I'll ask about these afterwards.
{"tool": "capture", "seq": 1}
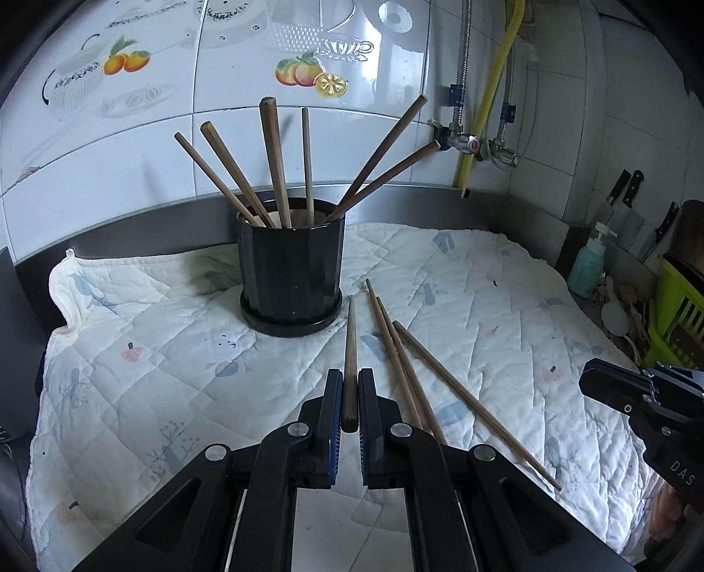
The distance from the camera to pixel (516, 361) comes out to 10 inches.
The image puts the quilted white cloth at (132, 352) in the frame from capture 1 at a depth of 8 inches.
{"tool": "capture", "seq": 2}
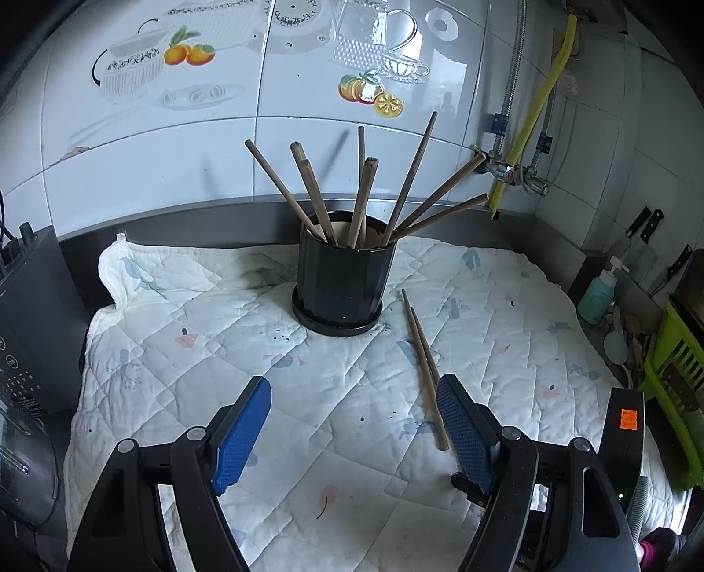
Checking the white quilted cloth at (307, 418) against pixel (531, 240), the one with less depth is the white quilted cloth at (307, 418).
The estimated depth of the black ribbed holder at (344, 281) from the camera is 11 inches.
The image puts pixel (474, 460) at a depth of 3 inches.
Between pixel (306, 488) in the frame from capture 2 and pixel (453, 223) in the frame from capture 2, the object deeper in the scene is pixel (453, 223) in the frame from capture 2.
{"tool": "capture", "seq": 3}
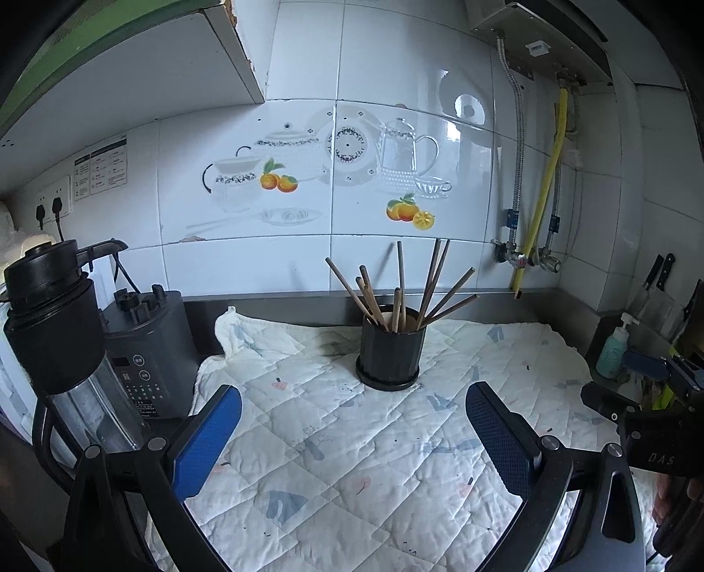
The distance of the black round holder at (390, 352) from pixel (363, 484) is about 8 inches.
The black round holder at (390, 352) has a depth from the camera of 16 inches.
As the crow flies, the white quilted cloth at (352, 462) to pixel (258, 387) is 8 inches.
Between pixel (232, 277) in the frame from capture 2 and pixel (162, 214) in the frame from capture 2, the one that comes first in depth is pixel (162, 214) in the frame from capture 2.
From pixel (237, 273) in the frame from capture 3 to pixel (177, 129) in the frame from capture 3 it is 12 inches.
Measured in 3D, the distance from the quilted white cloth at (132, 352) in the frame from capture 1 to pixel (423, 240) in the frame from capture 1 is 17 inches.
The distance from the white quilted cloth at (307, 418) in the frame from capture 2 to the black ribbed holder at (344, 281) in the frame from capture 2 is 5 inches.
